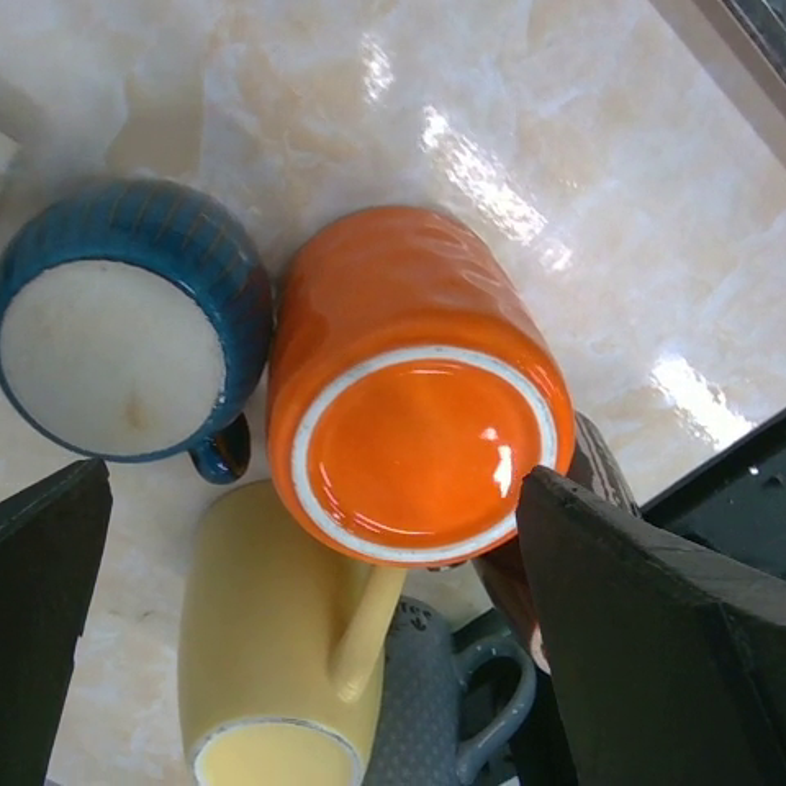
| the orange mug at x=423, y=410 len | 11.2 centimetres |
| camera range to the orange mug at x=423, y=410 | 18.0 centimetres |
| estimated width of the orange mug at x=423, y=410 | 7.5 centimetres |
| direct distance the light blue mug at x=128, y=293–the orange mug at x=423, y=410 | 8.3 centimetres |
